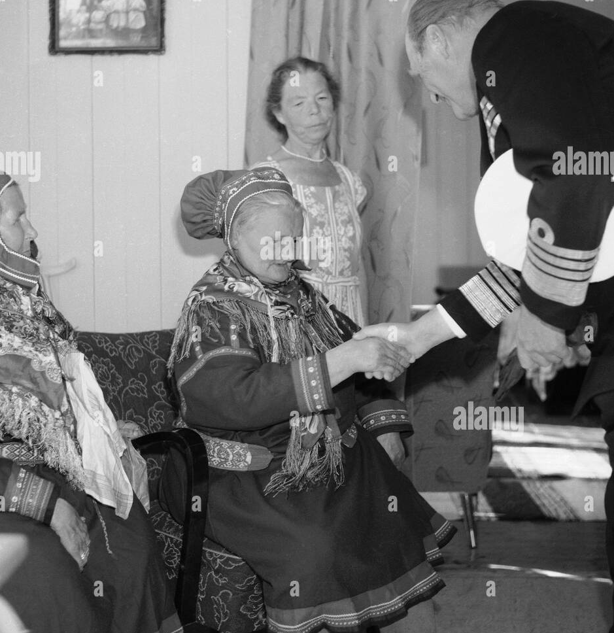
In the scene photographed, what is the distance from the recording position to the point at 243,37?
3929mm

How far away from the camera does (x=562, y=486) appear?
4.50 metres

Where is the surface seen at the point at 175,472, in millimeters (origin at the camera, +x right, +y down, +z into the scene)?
(-319, 377, 2312)

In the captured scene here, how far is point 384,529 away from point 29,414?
82 centimetres

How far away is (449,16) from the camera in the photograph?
1.66 metres

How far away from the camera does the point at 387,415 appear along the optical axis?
242 centimetres

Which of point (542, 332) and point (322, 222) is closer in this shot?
point (542, 332)

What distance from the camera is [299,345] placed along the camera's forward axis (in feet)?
7.48

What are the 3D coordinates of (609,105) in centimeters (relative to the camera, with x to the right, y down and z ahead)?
(47, -33, 148)

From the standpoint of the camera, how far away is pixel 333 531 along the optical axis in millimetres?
2079

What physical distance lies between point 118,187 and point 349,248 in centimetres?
114

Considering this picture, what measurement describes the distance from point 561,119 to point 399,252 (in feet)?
8.20

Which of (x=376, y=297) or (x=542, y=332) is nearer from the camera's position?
(x=542, y=332)

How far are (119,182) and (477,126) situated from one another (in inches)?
192

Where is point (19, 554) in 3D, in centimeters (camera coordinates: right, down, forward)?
(-44, 37, 148)

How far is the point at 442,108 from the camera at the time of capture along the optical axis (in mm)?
7894

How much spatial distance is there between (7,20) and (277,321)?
2328 mm

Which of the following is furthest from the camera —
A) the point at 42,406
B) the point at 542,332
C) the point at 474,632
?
the point at 474,632

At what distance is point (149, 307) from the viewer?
4002mm

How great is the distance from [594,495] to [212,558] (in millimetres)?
2655

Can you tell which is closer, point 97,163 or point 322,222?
point 322,222

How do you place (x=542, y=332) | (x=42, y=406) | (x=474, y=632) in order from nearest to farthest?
(x=542, y=332) < (x=42, y=406) < (x=474, y=632)

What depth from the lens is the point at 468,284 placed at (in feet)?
6.36
